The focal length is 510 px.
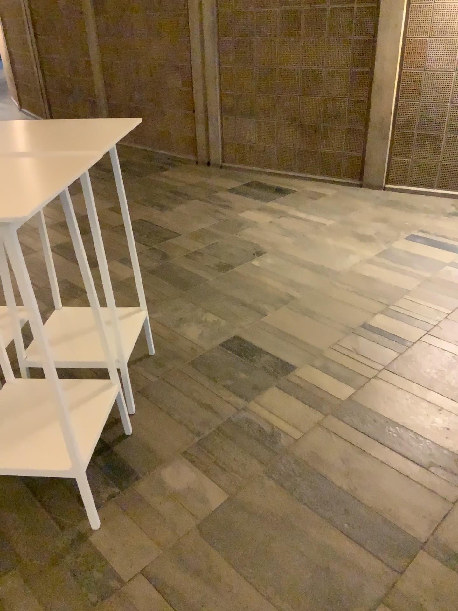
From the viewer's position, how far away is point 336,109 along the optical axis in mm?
4812

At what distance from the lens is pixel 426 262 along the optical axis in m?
3.51

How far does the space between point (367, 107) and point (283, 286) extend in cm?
236

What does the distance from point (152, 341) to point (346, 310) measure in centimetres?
115

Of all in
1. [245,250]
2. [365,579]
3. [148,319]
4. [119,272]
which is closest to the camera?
[365,579]

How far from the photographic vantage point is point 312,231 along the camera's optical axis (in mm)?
4109

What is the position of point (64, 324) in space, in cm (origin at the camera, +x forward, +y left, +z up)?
(237, 76, -12)

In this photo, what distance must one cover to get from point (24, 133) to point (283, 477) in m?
1.67

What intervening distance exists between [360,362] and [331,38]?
333cm

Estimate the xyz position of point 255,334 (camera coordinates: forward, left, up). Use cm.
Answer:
(283, -15, -20)

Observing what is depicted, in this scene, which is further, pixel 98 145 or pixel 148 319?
pixel 148 319

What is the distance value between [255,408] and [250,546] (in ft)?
2.30

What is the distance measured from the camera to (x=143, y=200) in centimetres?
489

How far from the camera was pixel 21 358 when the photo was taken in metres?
1.92

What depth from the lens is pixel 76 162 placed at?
1.60 meters

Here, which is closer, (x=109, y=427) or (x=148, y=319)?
(x=109, y=427)

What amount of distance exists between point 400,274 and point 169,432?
1987mm

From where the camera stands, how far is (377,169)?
16.0 ft

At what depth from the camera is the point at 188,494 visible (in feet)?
6.23

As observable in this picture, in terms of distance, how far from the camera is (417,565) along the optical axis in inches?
63.8

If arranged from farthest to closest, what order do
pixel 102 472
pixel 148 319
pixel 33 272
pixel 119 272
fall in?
1. pixel 119 272
2. pixel 148 319
3. pixel 33 272
4. pixel 102 472

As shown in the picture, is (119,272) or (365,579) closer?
(365,579)

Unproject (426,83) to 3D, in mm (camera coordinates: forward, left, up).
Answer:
(4355, -1710, 1849)
